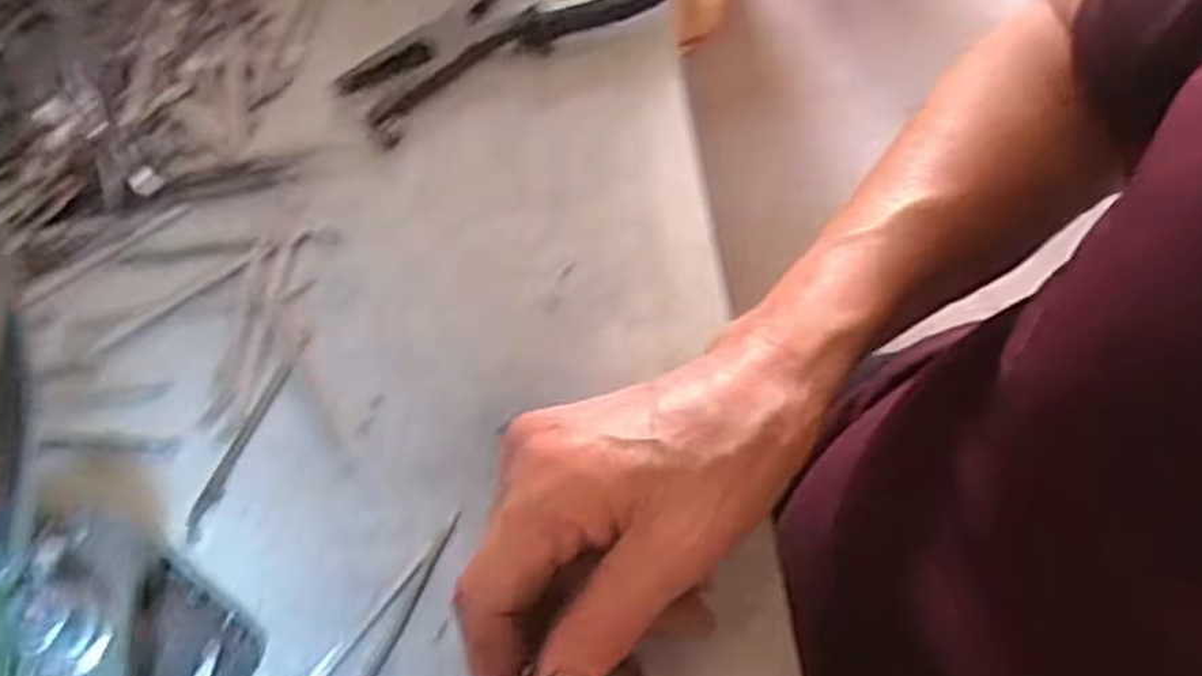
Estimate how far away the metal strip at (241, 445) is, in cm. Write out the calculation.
Edge pixels: (298, 347), (186, 543)
Actual span ≈ 8.1 cm
Apparent span = √((298 − 186)² + (543 − 347)²) = 226 px
Focal length ≈ 980 px
Distance from the camera = focal length × actual span ÷ apparent span = 980 × 8.1 ÷ 226 = 35.1 cm
